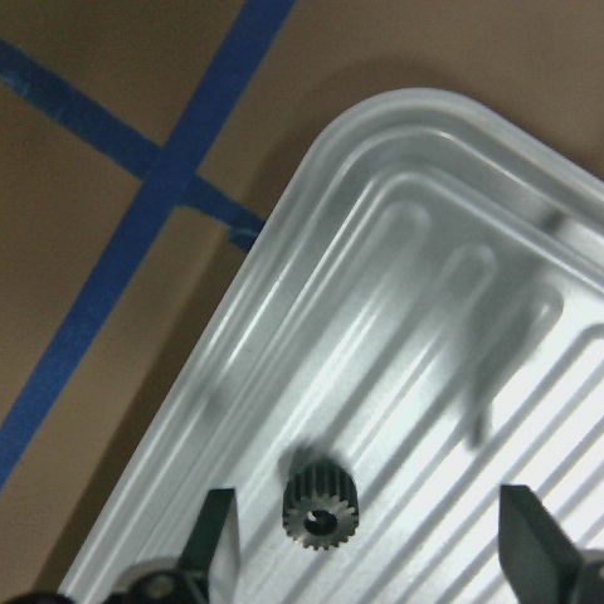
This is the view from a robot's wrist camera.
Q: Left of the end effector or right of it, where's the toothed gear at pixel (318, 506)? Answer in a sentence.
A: Measured against the claw, the toothed gear at pixel (318, 506) lies left.
